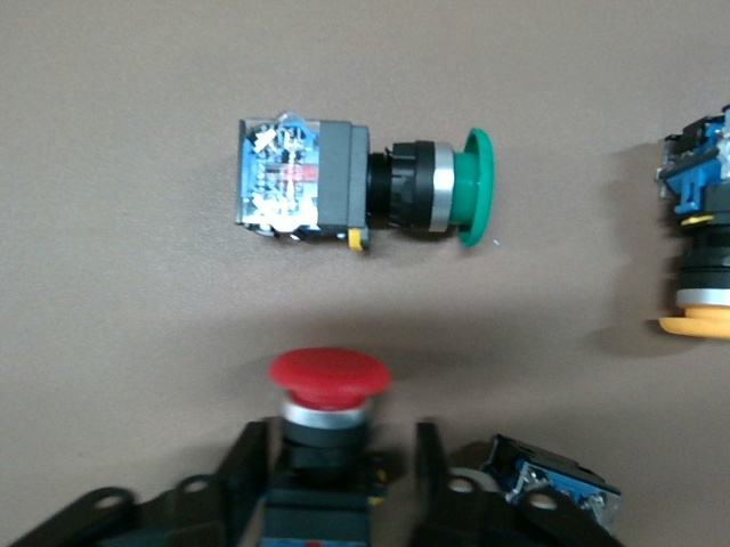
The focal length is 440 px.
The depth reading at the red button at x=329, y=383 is 137 millimeters.
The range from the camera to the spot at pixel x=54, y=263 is 156 millimeters.
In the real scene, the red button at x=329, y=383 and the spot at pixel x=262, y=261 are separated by 52 millimeters, point to point.
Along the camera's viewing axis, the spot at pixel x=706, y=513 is 168 millimeters out.
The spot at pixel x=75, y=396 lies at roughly 156 millimeters from the camera.
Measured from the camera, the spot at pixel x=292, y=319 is 161 millimeters away.
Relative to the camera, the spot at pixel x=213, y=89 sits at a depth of 160 millimeters.
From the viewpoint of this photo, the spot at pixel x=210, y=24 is 160 millimeters away.
